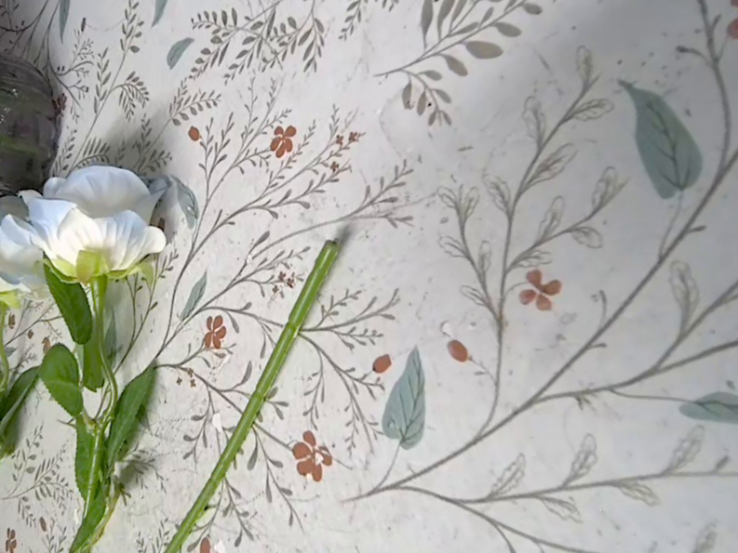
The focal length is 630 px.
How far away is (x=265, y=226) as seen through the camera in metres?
0.277

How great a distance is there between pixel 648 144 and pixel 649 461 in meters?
0.082

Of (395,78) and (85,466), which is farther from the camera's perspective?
(85,466)

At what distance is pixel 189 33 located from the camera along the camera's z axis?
0.318m

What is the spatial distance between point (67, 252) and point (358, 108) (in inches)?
6.27

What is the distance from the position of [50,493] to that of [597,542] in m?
0.324

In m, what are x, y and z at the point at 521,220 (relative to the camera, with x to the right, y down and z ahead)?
(0.046, -0.017, 0.210)

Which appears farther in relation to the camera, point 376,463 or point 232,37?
point 232,37

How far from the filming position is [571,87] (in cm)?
20.4

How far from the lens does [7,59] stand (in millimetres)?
381

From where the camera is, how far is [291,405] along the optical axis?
0.856ft

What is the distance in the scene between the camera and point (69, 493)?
357mm

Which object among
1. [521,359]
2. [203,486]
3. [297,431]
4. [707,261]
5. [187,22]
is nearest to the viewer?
[707,261]

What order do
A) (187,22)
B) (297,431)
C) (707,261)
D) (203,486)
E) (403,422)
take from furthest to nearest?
(187,22) → (203,486) → (297,431) → (403,422) → (707,261)

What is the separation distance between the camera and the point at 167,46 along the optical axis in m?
0.328

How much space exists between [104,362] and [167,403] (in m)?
0.047

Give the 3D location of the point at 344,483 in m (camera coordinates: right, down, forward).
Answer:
(-0.012, 0.074, 0.243)

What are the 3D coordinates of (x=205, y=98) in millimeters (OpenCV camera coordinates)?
(-85, -85, 307)

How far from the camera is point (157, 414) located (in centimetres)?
31.3

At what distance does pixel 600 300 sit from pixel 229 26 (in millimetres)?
210

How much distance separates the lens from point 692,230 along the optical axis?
0.603 ft
